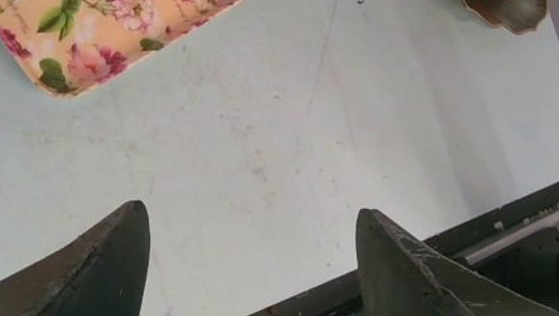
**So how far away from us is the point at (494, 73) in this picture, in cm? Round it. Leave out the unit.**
70

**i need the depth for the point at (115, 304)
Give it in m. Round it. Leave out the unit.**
0.12

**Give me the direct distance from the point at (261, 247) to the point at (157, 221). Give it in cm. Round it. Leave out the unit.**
9

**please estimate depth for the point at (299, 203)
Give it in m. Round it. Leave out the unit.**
0.49

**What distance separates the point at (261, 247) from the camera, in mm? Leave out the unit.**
461

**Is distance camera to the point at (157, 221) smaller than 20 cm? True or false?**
false

